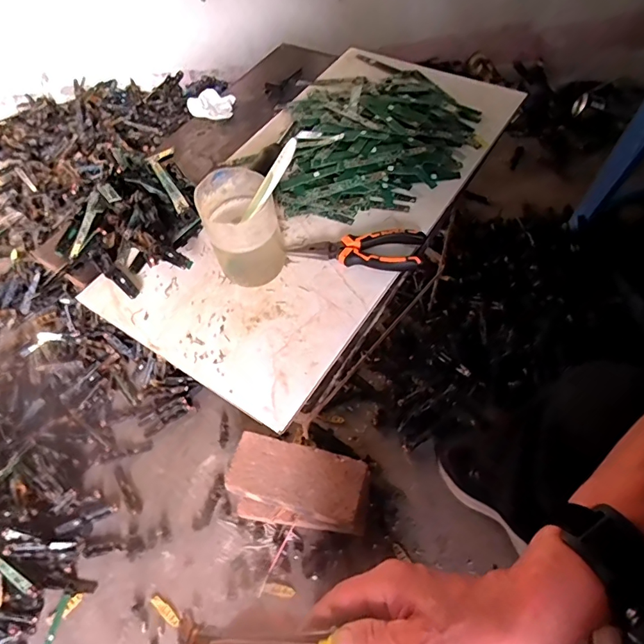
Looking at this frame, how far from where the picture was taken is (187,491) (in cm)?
80.7

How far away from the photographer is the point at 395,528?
0.758 metres

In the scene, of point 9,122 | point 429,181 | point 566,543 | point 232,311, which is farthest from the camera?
point 9,122

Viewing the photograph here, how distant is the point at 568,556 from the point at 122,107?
1.455 metres

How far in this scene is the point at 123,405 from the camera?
2.952 ft

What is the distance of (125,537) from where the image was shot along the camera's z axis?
77.2 cm

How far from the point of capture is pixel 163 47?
4.114ft

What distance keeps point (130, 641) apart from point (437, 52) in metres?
1.480

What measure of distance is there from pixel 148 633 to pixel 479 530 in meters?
0.548

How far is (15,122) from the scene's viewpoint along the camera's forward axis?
1.287 m

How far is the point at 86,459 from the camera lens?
837 millimetres

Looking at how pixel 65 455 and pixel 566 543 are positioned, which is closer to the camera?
pixel 566 543

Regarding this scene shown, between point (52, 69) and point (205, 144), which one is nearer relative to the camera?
point (205, 144)

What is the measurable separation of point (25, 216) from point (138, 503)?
0.845m

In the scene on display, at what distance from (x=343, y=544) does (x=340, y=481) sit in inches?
4.41

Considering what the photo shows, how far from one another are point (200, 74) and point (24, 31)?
1.493 feet

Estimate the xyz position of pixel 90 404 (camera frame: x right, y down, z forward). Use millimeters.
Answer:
(-464, 166, 890)

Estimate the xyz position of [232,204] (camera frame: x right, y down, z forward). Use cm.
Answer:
(-9.5, -12.4, 47.9)

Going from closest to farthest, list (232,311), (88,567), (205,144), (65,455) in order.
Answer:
(232,311)
(205,144)
(88,567)
(65,455)

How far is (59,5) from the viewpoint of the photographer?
115.1 centimetres

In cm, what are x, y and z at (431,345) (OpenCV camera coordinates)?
(21.7, 4.8, 90.6)

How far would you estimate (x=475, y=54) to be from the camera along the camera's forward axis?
117.8 centimetres

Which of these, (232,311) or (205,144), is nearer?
(232,311)
